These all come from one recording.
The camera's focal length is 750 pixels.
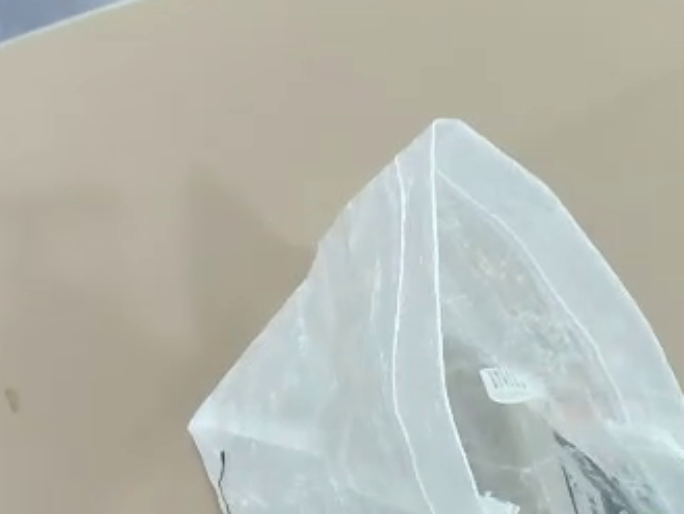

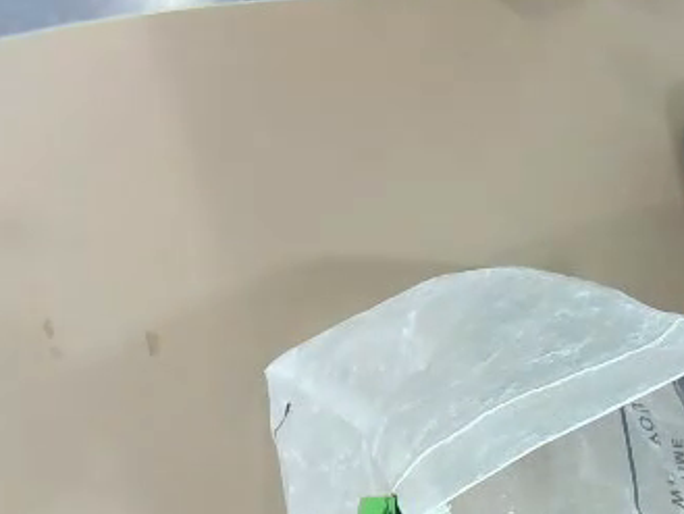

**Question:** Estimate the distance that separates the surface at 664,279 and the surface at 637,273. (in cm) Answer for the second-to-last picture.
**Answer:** Roughly 2.3 centimeters

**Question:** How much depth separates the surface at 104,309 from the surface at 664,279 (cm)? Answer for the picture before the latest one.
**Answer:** Roughly 7.8 centimeters

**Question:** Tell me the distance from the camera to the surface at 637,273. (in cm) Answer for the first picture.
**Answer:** Roughly 46.6 centimeters

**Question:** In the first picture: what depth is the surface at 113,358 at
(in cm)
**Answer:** Roughly 39.1 centimeters

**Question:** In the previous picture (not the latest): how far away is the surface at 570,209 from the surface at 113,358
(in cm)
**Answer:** Roughly 28.6 centimeters

